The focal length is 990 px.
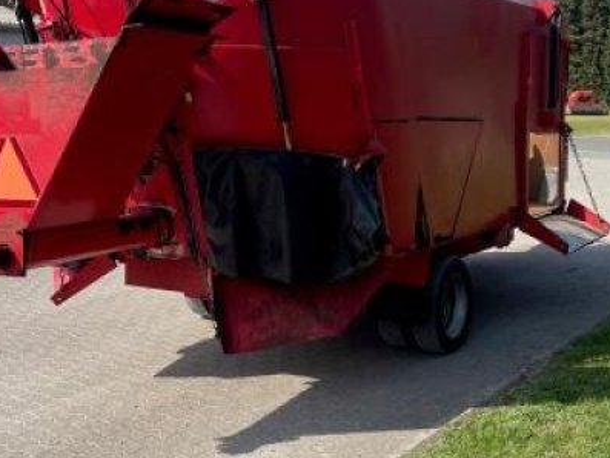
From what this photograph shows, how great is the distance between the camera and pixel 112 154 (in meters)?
5.34

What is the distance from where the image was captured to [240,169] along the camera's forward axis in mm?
6050

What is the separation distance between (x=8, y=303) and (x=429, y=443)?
5208 millimetres

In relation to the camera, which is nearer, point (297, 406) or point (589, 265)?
point (297, 406)

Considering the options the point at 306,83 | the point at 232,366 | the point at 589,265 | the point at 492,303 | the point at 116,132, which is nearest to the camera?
the point at 116,132

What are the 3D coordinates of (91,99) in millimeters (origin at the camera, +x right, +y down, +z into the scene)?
(-1082, -658, 4972)

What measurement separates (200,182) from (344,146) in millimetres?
989

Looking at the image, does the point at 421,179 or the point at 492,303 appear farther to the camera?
the point at 492,303

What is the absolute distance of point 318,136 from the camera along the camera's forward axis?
20.7ft

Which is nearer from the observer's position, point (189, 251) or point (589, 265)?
point (189, 251)

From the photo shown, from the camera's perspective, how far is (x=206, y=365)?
24.1 ft

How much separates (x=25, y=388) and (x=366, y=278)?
241 cm

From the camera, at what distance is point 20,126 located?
5286 mm

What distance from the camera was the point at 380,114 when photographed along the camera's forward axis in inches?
257

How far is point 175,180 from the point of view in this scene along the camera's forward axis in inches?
238

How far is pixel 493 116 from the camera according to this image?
8182 mm

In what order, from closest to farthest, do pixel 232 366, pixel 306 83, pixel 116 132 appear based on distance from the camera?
pixel 116 132
pixel 306 83
pixel 232 366

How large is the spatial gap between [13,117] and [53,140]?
328 mm

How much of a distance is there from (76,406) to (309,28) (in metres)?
2.81

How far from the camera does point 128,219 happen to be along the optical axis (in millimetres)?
5840

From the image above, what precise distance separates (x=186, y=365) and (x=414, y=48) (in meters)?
2.83

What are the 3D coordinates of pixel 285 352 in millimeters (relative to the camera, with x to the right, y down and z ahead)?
(-154, 944, 7678)

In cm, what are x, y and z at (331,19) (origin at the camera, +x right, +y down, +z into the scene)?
(16, -132, 617)
